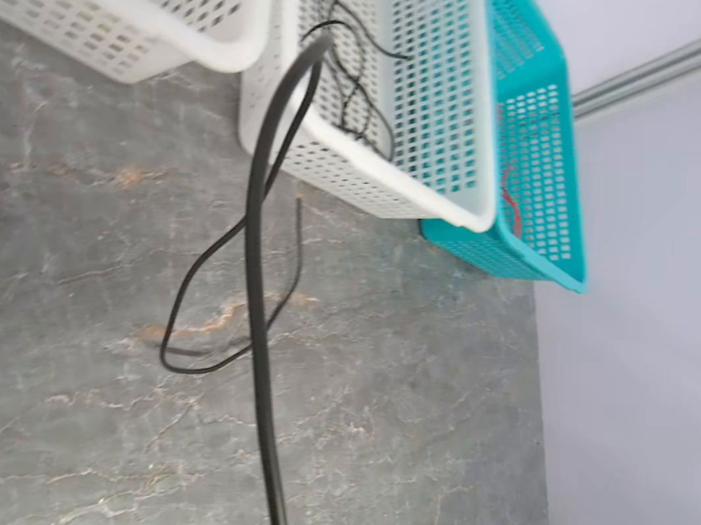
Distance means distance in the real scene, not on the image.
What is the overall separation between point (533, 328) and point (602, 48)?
41.8 centimetres

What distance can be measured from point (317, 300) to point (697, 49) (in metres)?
0.730

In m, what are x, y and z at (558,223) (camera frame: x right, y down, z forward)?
(0.272, -0.044, 0.674)

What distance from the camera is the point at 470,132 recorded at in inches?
18.93

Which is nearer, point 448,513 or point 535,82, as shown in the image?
point 448,513

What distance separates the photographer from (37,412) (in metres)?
0.216

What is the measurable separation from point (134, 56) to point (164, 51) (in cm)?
2.5

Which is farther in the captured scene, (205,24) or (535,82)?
(535,82)

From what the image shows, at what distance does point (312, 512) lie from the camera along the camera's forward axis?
35.2 centimetres

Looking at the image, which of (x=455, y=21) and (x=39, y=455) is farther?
(x=455, y=21)

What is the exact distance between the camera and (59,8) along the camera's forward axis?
0.717 ft

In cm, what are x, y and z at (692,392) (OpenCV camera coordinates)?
(46.4, 17.5, 70.1)

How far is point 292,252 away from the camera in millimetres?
390

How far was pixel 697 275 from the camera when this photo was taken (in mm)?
735

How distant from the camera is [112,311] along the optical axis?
260mm

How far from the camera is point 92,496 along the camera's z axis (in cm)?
22.8

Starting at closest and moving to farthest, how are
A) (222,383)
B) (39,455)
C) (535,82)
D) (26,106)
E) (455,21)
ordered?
(39,455) → (26,106) → (222,383) → (455,21) → (535,82)

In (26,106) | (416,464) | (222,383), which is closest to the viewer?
(26,106)

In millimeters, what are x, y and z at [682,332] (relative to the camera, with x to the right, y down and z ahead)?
(463, 100, 726)

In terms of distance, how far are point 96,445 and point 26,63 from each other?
0.219m

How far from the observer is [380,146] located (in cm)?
51.2

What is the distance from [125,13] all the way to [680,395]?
2.645 ft

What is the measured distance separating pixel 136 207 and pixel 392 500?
0.343 metres
